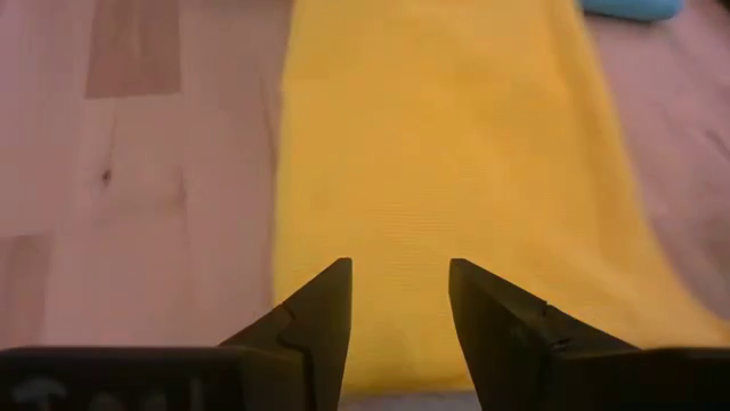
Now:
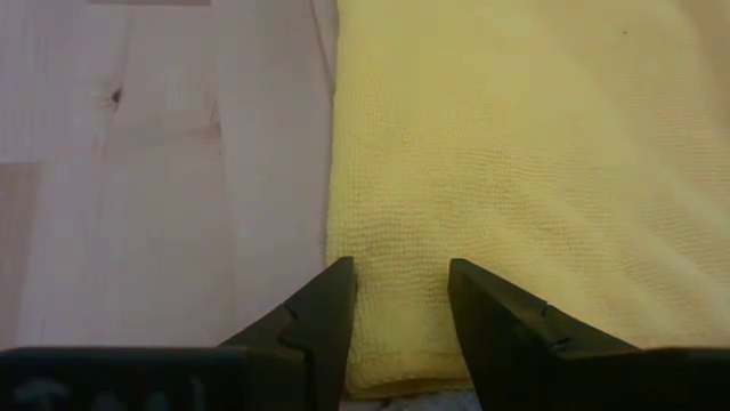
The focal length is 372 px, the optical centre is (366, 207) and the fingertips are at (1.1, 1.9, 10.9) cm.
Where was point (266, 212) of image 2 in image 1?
[219, 264]
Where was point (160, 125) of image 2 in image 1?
[139, 196]
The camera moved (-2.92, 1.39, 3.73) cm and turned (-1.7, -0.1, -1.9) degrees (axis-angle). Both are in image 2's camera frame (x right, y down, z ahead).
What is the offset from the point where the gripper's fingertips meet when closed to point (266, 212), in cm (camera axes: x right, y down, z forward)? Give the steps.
Match in image 1: (219, 264)
Lens distortion: small
With the camera's turn undone = (219, 264) rotated by (1.7, 0.1, 1.9) degrees = (219, 248)
Disparity in x = 219 - 266 = -47 px
Pixels from centre = 219 - 366 = -147 px
Depth = (focal length * move right - pixels from centre * move ahead) / disparity = (372 * (-2.92) - (-147) * 3.73) / (-47) = (-1086.24 - (-548.31)) / (-47) = -537.93 / (-47) = 11.4 cm
Right of the camera = (x - centre x) * depth / focal length = (266 - 366) * 11.4 / 372 = -3.1 cm
Down from the camera = (y - centre y) * depth / focal length = (212 - 207) * 11.4 / 372 = 0.2 cm
Offset = (right, down, depth) - fingertips = (-3.1, 0.2, 11.4) - (1.1, 1.9, 10.9) = (-4.2, -1.7, 0.5) cm
Between the fingers? maybe
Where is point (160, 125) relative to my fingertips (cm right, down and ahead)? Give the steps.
Match in image 1: (139, 196)
Lens distortion: small
With the camera's turn undone = (139, 196) rotated by (1.7, 0.1, 1.9) degrees = (140, 177)
Disparity in y = 177 - 125 = 52 px
Pixels from centre = 177 - 207 = -30 px
Depth = (focal length * move down - pixels from centre * move ahead) / disparity = (372 * 1.39 - (-30) * 3.73) / 52 = (517.08 - (-111.9)) / 52 = 628.98 / 52 = 12.1 cm
Right of the camera = (x - centre x) * depth / focal length = (160 - 366) * 12.1 / 372 = -6.7 cm
Down from the camera = (y - centre y) * depth / focal length = (125 - 207) * 12.1 / 372 = -2.7 cm
Offset = (right, down, depth) - fingertips = (-6.7, -2.7, 12.1) - (1.1, 1.9, 10.9) = (-7.8, -4.6, 1.2) cm
Between the fingers? no
